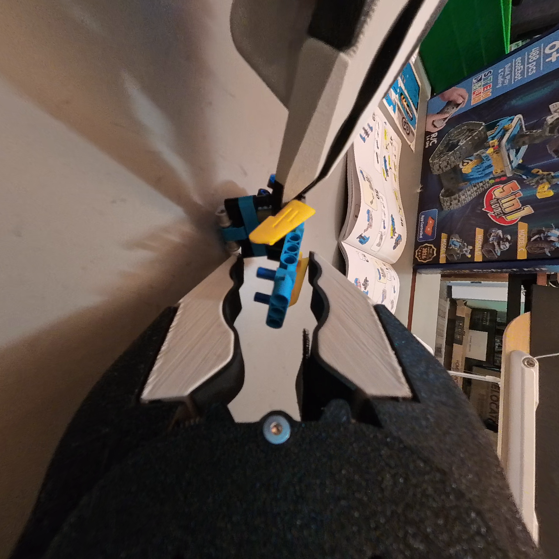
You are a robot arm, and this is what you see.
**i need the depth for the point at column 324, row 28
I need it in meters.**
0.066 m

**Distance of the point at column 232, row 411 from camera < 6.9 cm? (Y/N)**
N

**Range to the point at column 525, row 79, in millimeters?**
325 mm

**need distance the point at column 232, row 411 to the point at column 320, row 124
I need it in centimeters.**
16.8 cm

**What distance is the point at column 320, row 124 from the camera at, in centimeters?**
8.6 cm

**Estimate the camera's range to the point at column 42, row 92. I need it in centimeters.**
9.4 cm

